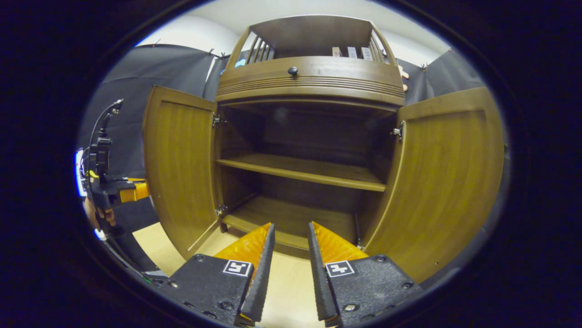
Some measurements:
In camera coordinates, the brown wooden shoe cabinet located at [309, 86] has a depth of 12 in.
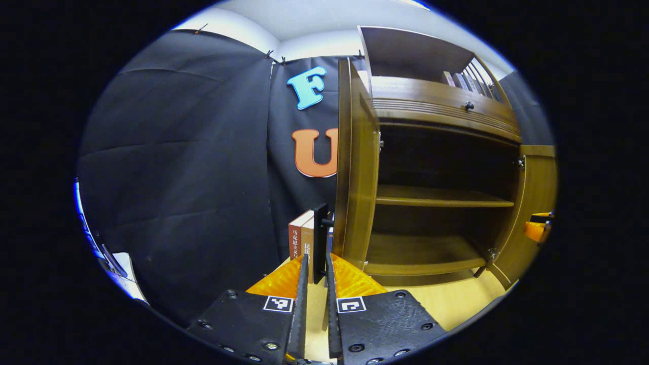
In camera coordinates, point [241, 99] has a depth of 24 in.
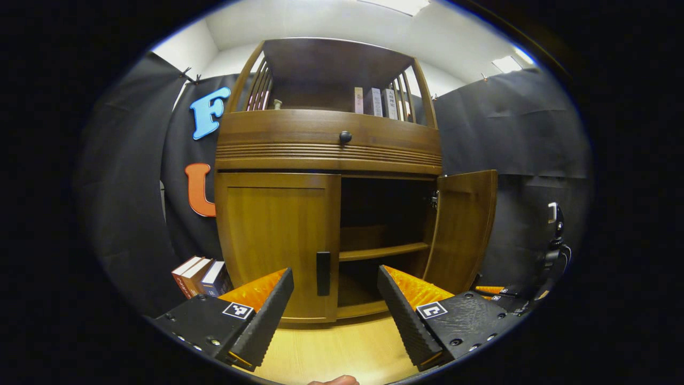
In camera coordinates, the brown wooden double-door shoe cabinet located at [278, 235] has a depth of 13 in.
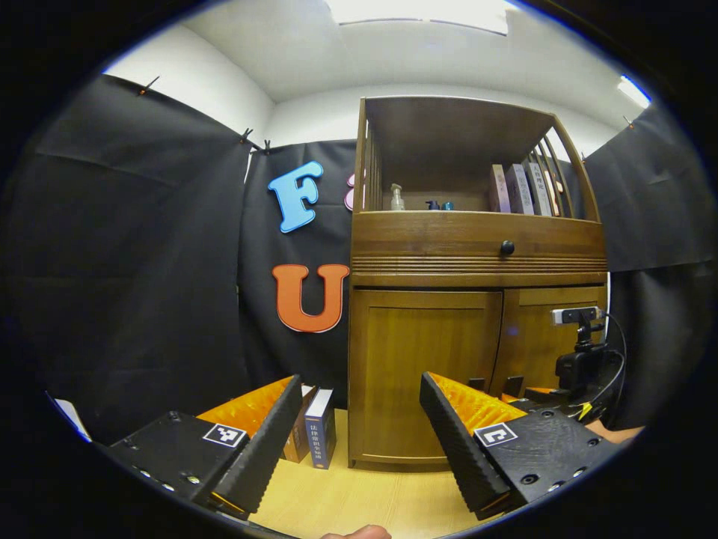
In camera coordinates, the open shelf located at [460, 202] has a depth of 30 in.
